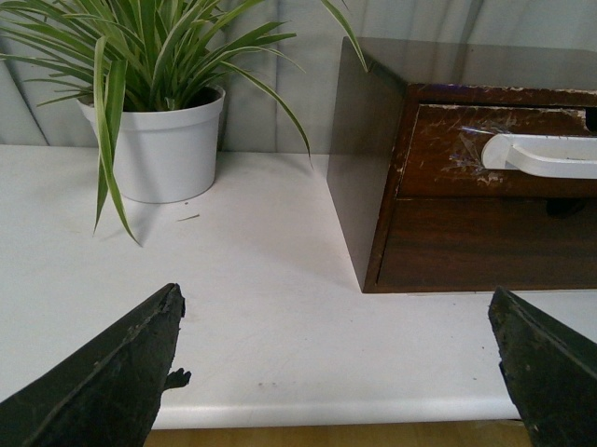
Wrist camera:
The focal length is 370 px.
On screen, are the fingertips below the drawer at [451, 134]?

yes

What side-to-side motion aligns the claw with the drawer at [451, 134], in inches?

4.2 to the right

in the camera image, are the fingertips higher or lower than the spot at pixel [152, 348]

higher

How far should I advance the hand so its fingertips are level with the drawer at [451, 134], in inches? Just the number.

8.0

